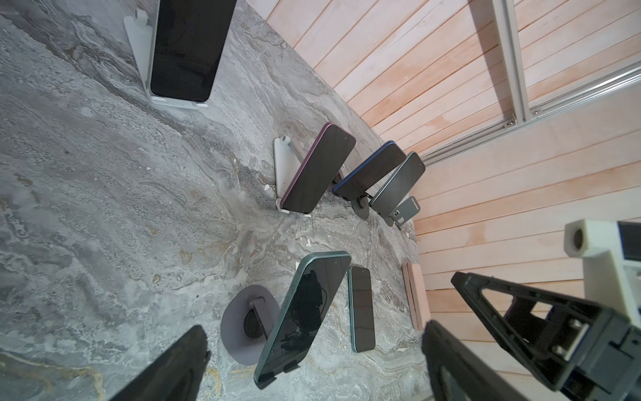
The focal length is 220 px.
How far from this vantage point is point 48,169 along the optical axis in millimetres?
199

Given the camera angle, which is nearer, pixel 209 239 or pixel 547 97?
pixel 209 239

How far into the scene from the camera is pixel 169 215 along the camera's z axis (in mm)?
258

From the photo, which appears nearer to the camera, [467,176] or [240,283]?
[240,283]

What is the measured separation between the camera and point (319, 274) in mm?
215

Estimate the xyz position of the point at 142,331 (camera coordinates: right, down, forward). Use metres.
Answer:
(-0.163, 0.110, 0.214)

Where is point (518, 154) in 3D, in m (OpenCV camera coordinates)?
(0.645, -0.156, 0.708)

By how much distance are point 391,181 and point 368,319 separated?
276 mm

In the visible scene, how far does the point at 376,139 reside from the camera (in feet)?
2.535

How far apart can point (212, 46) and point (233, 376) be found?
0.359 metres

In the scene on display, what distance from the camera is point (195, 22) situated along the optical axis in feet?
0.769

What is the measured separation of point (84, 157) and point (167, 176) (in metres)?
0.070

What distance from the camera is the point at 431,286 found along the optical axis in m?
0.780

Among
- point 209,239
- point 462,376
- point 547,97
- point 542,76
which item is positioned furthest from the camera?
point 547,97

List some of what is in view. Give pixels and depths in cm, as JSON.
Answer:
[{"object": "round grey phone stand", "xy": [243, 322], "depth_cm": 28.3}]

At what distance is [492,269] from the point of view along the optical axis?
68.0cm

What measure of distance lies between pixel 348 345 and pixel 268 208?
273 mm

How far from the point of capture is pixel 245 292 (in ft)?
0.971
